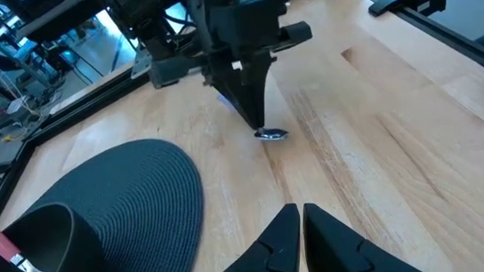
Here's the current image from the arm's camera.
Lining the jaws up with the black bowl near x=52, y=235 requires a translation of 0.244 m left and 0.120 m down.
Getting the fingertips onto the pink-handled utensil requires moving 0.283 m left, 0.123 m down and 0.148 m forward.
